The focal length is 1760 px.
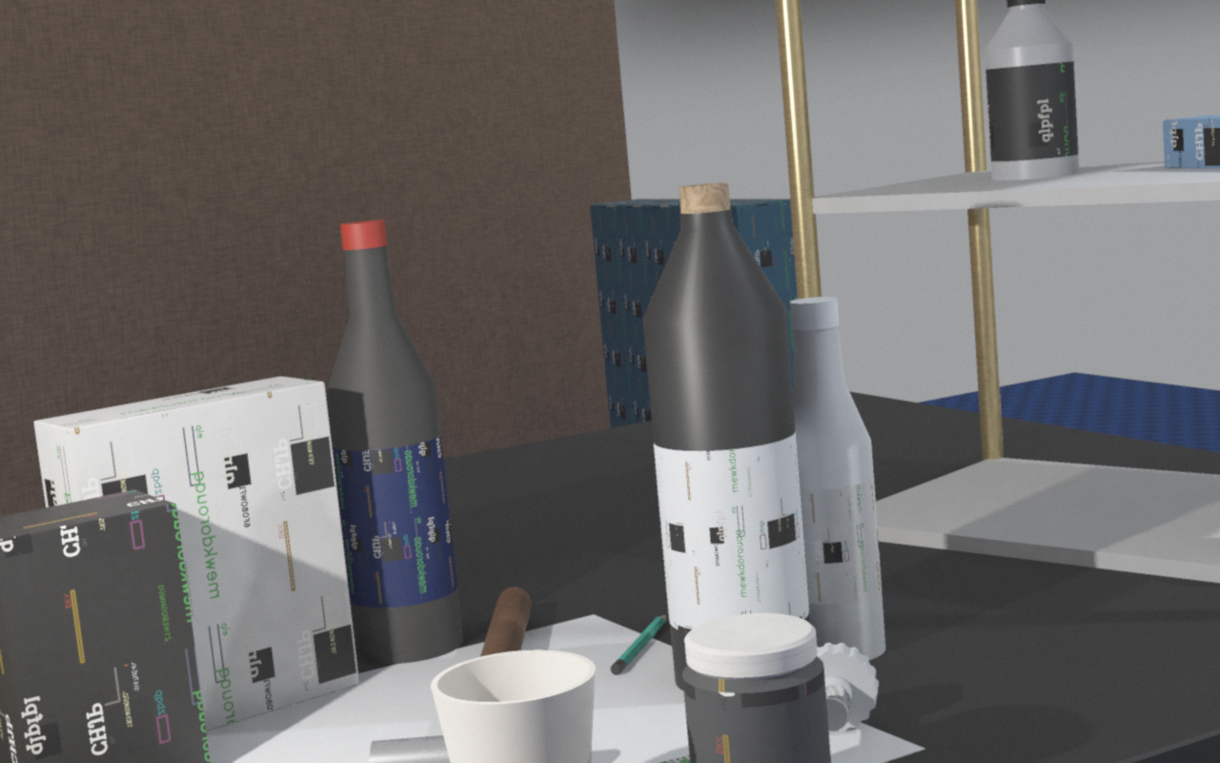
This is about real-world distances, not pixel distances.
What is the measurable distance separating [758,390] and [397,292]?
13.620 ft

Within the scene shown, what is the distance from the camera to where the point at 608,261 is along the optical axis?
14.568ft

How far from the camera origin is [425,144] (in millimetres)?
5239

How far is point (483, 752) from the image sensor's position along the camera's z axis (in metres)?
0.844

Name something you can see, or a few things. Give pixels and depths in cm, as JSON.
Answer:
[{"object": "pencil", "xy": [638, 646], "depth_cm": 118.1}]

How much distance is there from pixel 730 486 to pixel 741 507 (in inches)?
0.57

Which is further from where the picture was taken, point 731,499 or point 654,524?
point 654,524

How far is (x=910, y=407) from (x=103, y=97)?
2786mm

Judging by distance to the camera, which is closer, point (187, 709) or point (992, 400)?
point (187, 709)

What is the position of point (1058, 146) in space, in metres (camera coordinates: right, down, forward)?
(0.355, -0.186, 1.395)

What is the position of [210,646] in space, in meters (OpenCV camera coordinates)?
(-0.250, 0.166, 1.105)

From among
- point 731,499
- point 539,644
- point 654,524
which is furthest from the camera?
point 654,524

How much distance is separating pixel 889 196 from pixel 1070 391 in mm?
5614

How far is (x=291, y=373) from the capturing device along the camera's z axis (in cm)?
475.6

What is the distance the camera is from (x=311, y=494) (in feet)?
3.746

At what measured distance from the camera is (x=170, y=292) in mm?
4386

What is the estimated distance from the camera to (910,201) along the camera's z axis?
4.418 feet

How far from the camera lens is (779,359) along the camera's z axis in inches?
41.81
